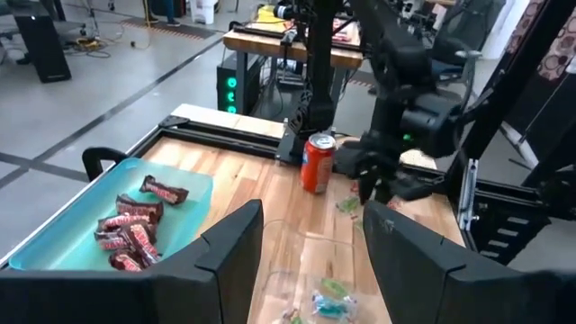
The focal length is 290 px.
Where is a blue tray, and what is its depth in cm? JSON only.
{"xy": [63, 248], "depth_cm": 45.7}
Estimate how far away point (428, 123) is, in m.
0.370
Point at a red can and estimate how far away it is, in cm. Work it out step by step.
Position in the image: (315, 171)
Edges: (312, 192), (322, 133)
Apparent size = sqrt((322 - 312)**2 + (192 - 133)**2) = 60 px
Physical size ~ 13.0 cm
Distance from the camera = focal length * physical size / apparent size = 290 * 13.0 / 60 = 62.8 cm
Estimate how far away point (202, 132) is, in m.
0.778
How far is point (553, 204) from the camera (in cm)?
66.8
